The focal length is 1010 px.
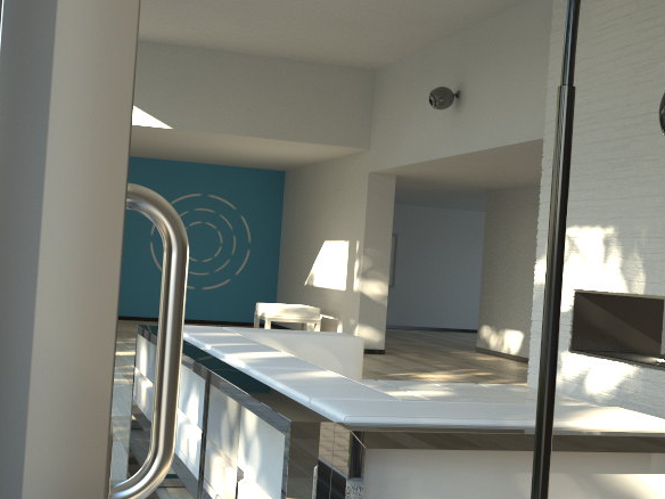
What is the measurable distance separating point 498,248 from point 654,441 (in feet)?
33.4

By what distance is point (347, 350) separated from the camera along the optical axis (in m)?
3.96

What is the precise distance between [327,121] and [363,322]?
2192 millimetres

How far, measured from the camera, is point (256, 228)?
14.0 metres

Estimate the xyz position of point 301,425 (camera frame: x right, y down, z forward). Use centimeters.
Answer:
(-6, 32, 183)

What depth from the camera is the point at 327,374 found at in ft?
8.35

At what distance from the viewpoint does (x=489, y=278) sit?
12218mm

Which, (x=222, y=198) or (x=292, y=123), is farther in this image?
(x=222, y=198)

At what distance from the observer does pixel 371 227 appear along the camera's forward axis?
35.7 feet

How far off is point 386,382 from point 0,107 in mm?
5012

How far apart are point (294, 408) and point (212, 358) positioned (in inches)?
35.5

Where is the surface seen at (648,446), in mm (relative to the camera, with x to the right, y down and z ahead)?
(605, 377, 1952)

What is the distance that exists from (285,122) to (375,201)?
4.24ft

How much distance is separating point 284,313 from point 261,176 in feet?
11.3

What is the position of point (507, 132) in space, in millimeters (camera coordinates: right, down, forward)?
(1362, -910, 7918)

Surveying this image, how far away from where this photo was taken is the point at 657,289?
5.71m

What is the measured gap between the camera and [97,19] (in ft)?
2.20

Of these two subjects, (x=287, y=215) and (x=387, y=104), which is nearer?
(x=387, y=104)

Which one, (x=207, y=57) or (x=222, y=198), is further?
(x=222, y=198)

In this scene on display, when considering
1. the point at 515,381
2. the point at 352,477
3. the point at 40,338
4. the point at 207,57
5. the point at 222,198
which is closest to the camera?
the point at 40,338

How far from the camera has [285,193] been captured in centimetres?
1409

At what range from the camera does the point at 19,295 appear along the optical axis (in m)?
0.66

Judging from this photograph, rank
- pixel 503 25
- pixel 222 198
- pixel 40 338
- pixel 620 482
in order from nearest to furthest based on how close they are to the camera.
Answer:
pixel 40 338 → pixel 620 482 → pixel 503 25 → pixel 222 198
